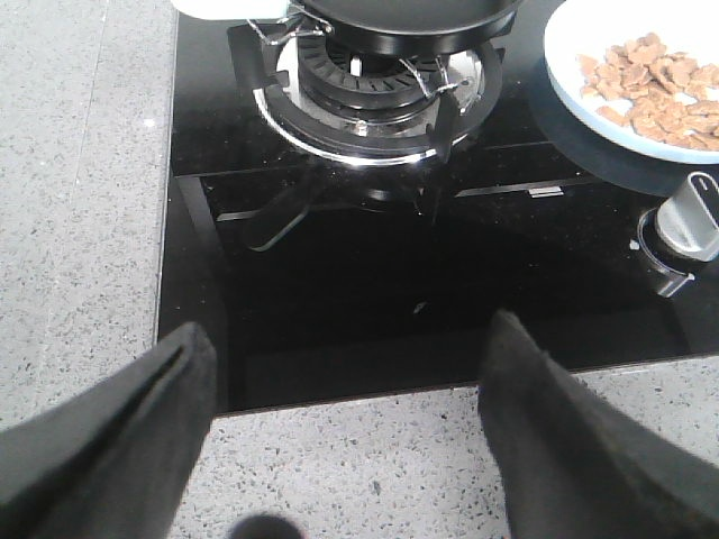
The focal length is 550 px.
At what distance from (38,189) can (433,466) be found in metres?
0.299

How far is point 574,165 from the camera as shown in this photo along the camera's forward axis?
375 mm

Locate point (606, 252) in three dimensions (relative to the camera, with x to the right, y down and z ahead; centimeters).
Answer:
(14.9, 0.5, 33.7)

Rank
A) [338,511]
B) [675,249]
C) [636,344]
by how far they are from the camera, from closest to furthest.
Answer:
1. [338,511]
2. [636,344]
3. [675,249]

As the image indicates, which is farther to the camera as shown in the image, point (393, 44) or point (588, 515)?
point (393, 44)

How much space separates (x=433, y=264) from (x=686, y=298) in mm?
146

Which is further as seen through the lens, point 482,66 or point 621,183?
point 482,66

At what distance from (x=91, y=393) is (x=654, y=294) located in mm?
318

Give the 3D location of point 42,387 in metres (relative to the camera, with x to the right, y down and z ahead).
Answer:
(-0.166, 0.075, 0.290)

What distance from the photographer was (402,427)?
0.280 metres

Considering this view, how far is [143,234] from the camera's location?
0.344 metres

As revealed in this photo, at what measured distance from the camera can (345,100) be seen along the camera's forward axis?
36.7 cm

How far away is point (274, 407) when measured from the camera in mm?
283

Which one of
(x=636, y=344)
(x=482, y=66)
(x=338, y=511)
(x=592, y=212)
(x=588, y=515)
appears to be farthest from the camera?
(x=482, y=66)

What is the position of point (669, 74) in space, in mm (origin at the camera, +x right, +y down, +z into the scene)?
(229, -126, 412)

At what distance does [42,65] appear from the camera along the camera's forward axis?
429 mm

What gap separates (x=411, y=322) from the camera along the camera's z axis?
0.309 m

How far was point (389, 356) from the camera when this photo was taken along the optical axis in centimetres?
29.8

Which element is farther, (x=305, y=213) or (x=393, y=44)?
(x=305, y=213)

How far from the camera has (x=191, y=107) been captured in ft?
1.320

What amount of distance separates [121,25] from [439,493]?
42.6 centimetres

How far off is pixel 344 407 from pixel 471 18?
236 millimetres

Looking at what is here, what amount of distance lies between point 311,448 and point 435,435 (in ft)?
0.204
